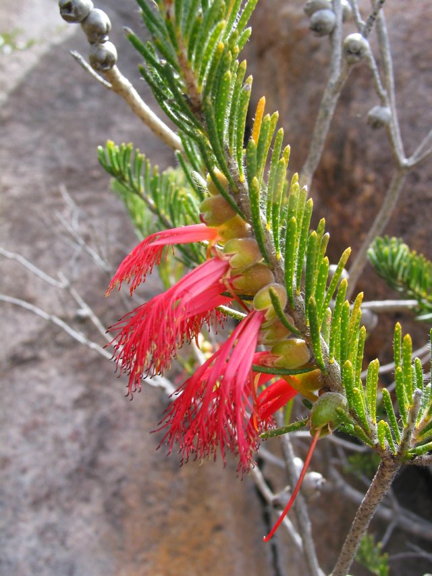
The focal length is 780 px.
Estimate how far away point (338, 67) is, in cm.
22.4
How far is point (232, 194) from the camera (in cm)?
13.0
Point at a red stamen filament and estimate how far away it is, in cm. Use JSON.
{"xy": [296, 487], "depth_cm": 13.0}
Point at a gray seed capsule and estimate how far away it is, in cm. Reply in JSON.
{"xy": [96, 26], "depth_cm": 16.7}
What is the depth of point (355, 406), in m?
0.129
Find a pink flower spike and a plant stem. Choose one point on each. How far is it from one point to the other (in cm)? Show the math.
Pink flower spike: pixel (219, 401), depth ~ 13.4 cm
Plant stem: pixel (365, 514), depth ~ 14.4 cm
Gap across the image ~ 3.5 cm
Depth gap = 14.4 - 13.4 = 1.0 cm
Total distance = sqrt(gap across the image**2 + depth gap**2) = sqrt(3.5**2 + 1.0**2) = 3.6 cm
